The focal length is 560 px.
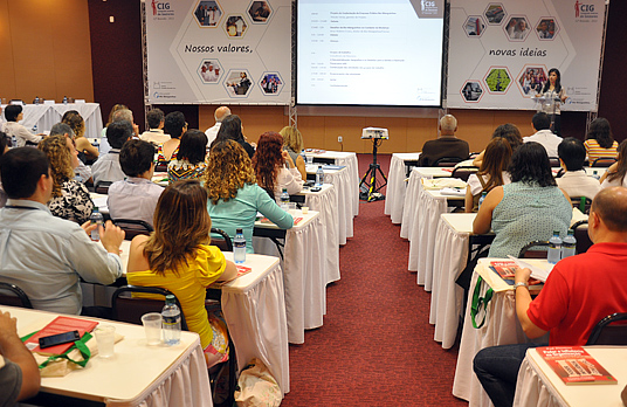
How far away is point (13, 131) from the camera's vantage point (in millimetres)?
7353

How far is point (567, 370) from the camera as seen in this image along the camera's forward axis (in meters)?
1.91

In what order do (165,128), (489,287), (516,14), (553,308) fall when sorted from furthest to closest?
(516,14) > (165,128) > (489,287) > (553,308)

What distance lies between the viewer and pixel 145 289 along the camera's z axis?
2349 millimetres

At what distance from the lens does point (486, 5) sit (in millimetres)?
10447

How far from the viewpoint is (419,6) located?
417 inches

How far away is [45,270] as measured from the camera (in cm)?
240

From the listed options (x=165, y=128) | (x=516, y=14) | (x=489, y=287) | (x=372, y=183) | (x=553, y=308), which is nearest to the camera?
(x=553, y=308)

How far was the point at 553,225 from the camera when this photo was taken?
125 inches

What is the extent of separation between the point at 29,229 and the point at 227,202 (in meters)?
1.33

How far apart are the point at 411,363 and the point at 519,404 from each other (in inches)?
60.3

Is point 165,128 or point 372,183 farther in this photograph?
point 372,183

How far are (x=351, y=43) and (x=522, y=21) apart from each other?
10.6ft

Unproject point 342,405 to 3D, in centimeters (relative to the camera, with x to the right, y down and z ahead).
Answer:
(16, 113, 309)

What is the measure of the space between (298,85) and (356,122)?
1.41 metres

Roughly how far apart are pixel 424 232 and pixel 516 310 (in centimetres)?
236

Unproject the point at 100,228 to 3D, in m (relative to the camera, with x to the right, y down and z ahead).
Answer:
(-1.13, 0.13, 2.96)

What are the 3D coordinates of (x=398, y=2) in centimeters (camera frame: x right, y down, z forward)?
(163, -384, 1064)

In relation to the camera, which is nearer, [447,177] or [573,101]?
[447,177]

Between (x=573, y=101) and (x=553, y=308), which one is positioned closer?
(x=553, y=308)

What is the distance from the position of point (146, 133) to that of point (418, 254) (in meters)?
3.79

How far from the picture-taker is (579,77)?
10468mm

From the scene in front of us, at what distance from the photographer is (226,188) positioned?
137 inches
